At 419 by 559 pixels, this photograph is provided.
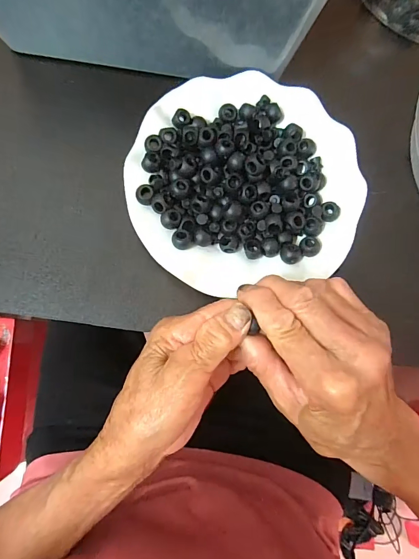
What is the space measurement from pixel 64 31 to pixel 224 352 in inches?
10.93

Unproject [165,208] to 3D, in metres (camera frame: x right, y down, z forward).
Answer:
(-0.033, -0.053, 0.262)

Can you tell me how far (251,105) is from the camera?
285 millimetres

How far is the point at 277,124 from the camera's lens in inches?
11.56

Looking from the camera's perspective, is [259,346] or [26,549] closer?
[259,346]

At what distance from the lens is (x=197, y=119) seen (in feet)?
0.91

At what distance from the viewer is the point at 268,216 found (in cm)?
26.5

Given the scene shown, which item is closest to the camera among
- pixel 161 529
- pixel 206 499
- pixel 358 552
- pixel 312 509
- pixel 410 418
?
pixel 410 418

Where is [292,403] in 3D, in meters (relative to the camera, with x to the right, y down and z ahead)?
(0.050, 0.075, 0.213)

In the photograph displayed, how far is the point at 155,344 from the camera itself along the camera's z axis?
0.22 metres

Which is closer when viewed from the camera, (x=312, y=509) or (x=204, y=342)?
(x=204, y=342)

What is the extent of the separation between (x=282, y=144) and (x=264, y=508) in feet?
1.10

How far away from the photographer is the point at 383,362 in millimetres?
180

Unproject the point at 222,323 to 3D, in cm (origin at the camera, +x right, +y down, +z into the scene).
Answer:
(0.8, 2.6, 20.9)

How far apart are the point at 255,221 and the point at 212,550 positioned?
0.824 ft

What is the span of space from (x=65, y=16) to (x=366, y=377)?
0.32 m

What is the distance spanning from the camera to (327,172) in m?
0.29

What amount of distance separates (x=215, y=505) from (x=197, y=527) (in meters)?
0.03

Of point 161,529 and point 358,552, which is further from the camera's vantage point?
point 358,552

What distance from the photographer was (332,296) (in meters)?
0.21

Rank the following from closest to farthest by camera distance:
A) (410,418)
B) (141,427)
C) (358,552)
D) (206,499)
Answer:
1. (141,427)
2. (410,418)
3. (206,499)
4. (358,552)

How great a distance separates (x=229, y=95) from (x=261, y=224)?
115mm

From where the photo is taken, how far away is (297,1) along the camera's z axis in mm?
217
